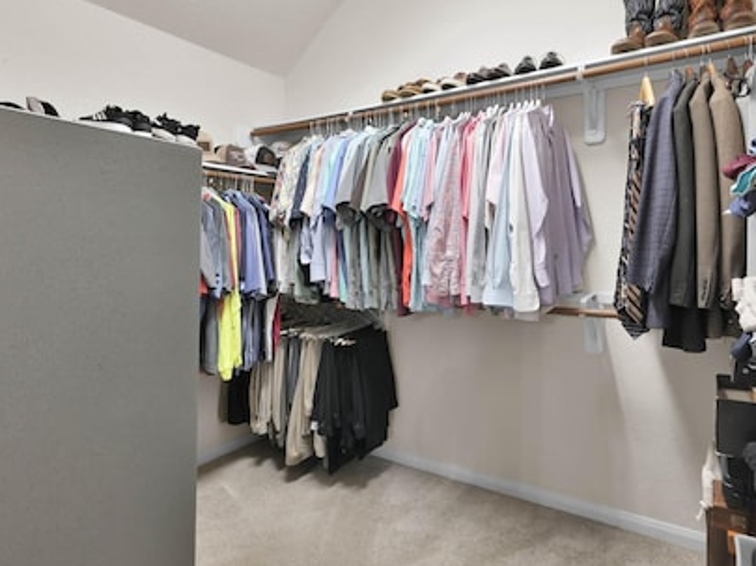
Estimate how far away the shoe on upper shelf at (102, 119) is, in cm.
207.0
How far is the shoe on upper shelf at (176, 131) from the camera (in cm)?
230.9
